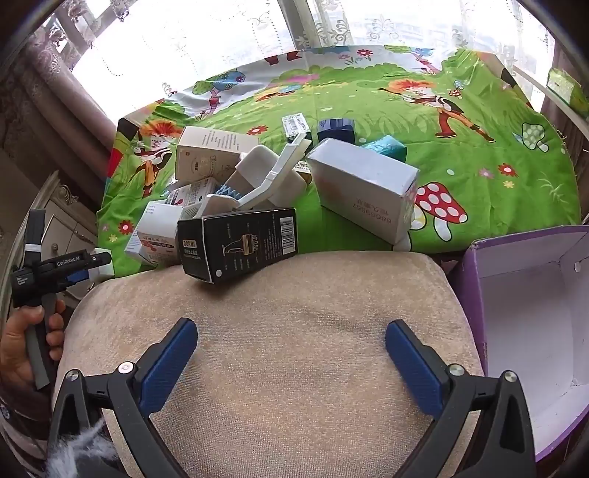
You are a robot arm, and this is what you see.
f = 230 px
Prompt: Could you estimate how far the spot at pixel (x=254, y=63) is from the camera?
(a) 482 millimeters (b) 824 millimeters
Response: a

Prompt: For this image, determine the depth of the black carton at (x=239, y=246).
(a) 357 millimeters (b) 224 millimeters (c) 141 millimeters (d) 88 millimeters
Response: c

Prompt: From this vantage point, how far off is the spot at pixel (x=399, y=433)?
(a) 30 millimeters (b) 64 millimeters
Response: b

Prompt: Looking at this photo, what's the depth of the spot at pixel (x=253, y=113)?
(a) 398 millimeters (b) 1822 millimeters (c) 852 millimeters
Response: a

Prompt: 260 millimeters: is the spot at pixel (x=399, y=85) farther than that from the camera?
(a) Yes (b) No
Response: a

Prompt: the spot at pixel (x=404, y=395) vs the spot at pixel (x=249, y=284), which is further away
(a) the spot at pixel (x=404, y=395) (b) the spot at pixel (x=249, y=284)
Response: b

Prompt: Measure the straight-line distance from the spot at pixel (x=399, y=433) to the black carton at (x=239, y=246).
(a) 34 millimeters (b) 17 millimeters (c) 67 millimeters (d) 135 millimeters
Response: d

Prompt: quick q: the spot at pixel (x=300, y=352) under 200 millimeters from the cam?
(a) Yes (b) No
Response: a

